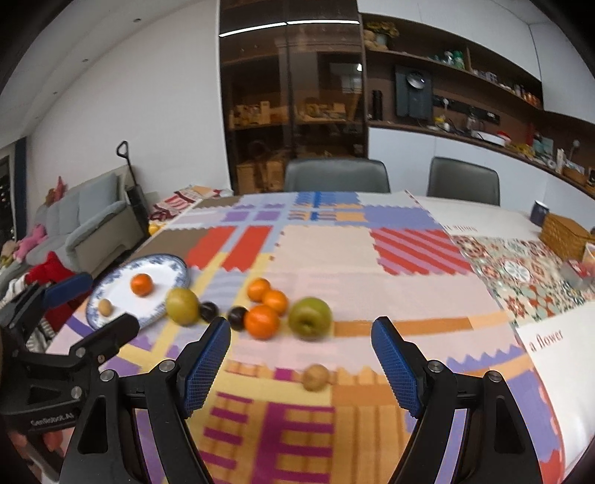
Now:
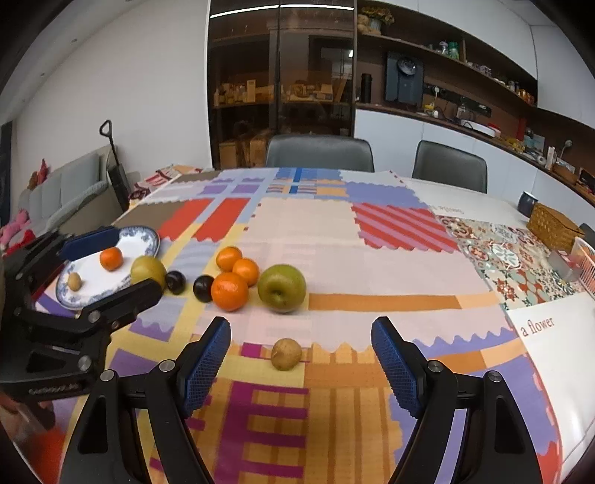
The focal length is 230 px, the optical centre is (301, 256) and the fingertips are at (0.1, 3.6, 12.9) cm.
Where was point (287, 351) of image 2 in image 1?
[315, 375]
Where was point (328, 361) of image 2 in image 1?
[352, 382]
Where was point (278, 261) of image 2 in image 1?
[305, 291]
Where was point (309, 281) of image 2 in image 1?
[334, 310]
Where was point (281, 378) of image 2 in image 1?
[311, 398]
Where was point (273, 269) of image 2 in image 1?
[303, 302]
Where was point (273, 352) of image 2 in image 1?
[303, 376]
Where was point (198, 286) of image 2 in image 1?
[232, 317]
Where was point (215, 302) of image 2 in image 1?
[248, 331]
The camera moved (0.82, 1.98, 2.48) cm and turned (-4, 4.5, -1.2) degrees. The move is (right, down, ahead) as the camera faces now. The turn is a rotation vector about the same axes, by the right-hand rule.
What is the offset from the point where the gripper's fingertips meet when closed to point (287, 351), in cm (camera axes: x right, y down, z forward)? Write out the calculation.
In image 1: (315, 375)
Lens distortion: too large to triangulate
Estimated depth ≈ 17.2 cm
Right of the camera ≈ -1.1 cm
Down from the camera ≈ 7.5 cm
From the fingertips = (right, down, depth) - fingertips = (-1.1, 7.5, 17.2) - (0.1, 3.6, 12.9) = (-1.2, 3.9, 4.3) cm
Is that point where the fingertips would close? no
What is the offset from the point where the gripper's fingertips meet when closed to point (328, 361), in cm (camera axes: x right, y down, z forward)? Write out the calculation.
In image 1: (352, 382)
Lens distortion: too large to triangulate
Estimated depth ≈ 18.8 cm
Right of the camera ≈ 2.4 cm
Down from the camera ≈ 9.3 cm
From the fingertips = (right, down, depth) - fingertips = (2.4, 9.3, 18.8) - (0.1, 3.6, 12.9) = (2.3, 5.7, 5.9) cm
Is that point where the fingertips would close? no
